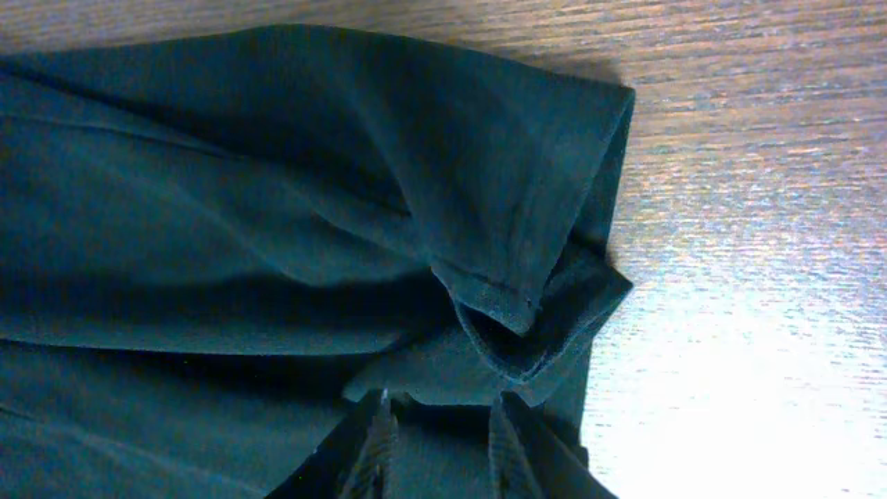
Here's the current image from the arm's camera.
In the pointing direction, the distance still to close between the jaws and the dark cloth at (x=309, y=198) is 9 cm.
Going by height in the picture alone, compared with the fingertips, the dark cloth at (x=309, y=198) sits higher.
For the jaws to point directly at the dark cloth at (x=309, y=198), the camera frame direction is up.
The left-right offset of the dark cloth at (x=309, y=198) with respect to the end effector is 5 cm to the left.
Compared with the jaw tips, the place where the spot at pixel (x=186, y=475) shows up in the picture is lower.
